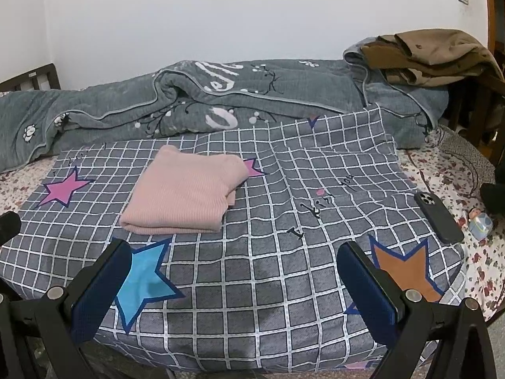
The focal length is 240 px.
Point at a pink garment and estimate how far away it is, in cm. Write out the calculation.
Position in the image: (185, 193)
Edge pixels: (134, 186), (234, 202)
Apparent size = sqrt((234 - 134)**2 + (202 - 186)**2) = 101 px
Actual size ~ 18.8 cm
Distance from the camera = focal length * actual size / apparent size = 240 * 18.8 / 101 = 44.7 cm
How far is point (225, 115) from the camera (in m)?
0.708
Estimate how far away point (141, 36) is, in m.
0.956
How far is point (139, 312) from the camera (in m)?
0.296
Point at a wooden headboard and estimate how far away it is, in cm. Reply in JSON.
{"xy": [48, 77], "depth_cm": 101.3}
